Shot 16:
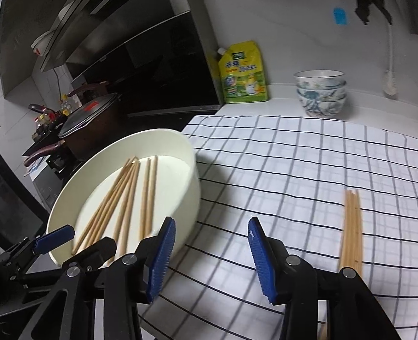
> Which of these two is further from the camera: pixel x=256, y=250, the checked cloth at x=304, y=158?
checked cloth at x=304, y=158
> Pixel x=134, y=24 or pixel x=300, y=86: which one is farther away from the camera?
pixel x=134, y=24
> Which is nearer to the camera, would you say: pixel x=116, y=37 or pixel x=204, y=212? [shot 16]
pixel x=204, y=212
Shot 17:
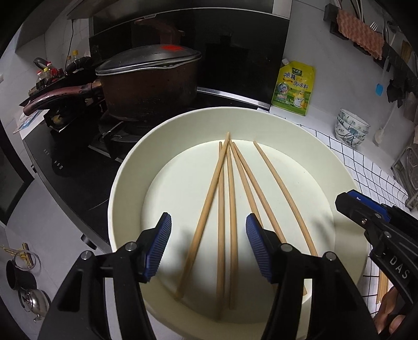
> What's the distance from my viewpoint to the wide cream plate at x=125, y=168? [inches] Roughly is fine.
6
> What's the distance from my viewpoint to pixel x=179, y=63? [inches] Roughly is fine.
7
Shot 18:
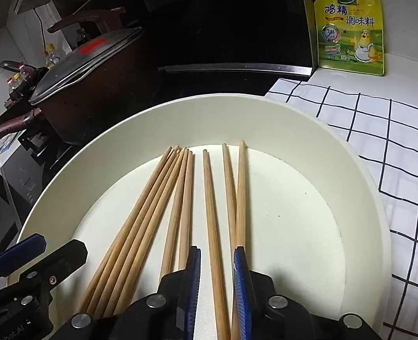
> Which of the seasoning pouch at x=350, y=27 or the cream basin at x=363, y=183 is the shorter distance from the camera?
cream basin
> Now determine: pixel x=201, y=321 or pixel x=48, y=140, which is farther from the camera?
pixel x=48, y=140
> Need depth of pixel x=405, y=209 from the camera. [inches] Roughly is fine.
6
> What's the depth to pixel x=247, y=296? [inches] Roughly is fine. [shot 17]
5
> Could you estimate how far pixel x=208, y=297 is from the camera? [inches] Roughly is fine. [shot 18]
6
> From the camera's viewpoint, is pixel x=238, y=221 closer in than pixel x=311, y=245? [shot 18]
no
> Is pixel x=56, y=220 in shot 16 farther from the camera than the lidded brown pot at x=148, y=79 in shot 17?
yes
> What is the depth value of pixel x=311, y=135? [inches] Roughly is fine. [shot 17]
8
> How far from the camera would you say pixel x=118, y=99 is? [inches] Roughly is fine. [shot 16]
17
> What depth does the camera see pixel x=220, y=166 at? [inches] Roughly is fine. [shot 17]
8
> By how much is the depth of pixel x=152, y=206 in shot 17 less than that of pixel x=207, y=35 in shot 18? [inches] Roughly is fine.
11
